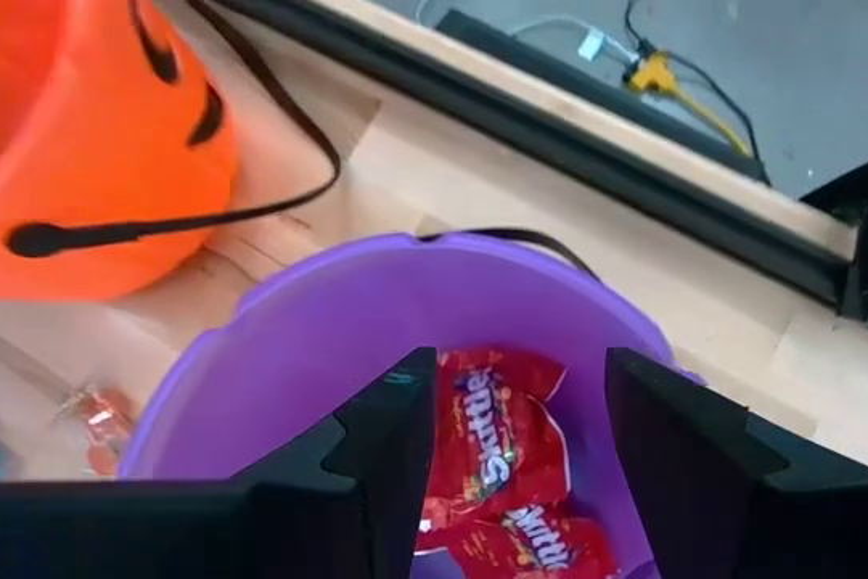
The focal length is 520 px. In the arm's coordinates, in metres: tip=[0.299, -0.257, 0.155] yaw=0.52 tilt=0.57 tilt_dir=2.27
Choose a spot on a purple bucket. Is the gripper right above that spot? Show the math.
Purple bucket: pixel (393, 295)
Where the gripper would land: (541, 384)
Error right in the image ≈ -0.046 m
Error up in the image ≈ 0.028 m
Image right, in the arm's axes = (cos(yaw), sin(yaw)) = (cos(0.52), sin(0.52)) = (0.868, 0.497)
Image up, in the arm's axes = (-sin(yaw), cos(yaw)) = (-0.497, 0.868)
Move = error right × image right + error up × image up = -0.046 × (0.868, 0.497) + 0.028 × (-0.497, 0.868) = (-0.054, 0.001) m
Goal = tip + move = (0.299, -0.257) + (-0.054, 0.001) = (0.245, -0.256) m
Distance to move = √((-0.054)² + 0.001²) = 0.054 m
Lined up (within 0.02 m)? 0.054 ≥ 0.02, so no
